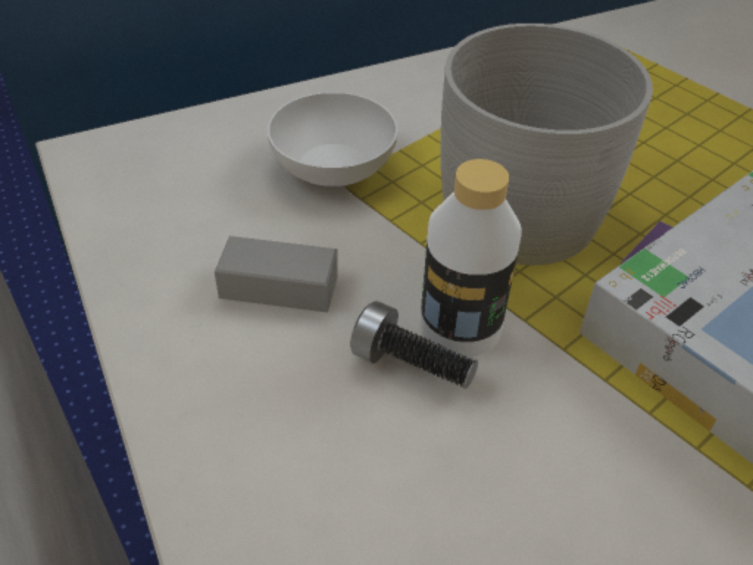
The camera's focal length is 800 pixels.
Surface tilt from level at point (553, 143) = 90°
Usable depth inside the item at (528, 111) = 12.1 cm
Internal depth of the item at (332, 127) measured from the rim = 3.5 cm
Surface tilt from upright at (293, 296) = 0°
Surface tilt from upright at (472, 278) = 0°
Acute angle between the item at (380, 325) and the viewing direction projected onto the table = 62°
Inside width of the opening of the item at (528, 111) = 13.0 cm
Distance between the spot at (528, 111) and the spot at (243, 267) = 26.3 cm
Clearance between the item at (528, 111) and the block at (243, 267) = 9.4 cm
